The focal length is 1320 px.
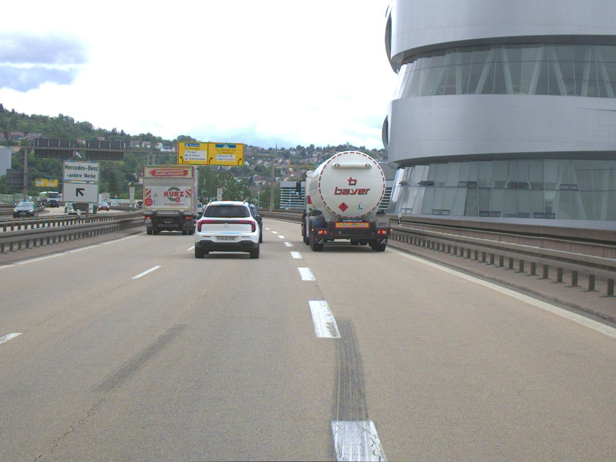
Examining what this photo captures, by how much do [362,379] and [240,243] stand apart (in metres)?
25.0

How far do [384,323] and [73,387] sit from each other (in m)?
7.02

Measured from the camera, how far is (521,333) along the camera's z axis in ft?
52.9

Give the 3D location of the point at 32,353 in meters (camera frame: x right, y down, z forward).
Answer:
(-2.84, 1.26, 13.55)

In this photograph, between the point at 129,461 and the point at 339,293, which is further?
the point at 339,293

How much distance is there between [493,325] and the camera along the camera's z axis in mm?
17387

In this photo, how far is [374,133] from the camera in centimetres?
4325

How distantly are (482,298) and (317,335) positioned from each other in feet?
23.0

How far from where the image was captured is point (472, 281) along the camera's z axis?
2767 centimetres

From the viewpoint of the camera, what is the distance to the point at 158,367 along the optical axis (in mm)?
12554

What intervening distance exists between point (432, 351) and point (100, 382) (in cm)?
430

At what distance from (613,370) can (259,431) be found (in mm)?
4884

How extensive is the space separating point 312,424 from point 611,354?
18.6 ft

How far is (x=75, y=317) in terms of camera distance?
58.4ft

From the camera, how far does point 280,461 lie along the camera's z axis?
799 cm

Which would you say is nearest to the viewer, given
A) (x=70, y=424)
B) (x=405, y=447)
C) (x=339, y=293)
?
(x=405, y=447)

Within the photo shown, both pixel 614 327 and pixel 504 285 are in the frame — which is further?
pixel 504 285

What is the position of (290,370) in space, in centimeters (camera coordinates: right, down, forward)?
(-17, 131, 1240)

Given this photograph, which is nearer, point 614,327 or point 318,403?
point 318,403

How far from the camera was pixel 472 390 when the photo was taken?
36.9ft

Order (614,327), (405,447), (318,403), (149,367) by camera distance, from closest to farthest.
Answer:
(405,447) → (318,403) → (149,367) → (614,327)

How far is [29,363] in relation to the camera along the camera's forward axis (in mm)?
12766

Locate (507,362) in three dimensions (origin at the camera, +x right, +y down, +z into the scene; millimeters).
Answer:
(2000, 1316, 13291)
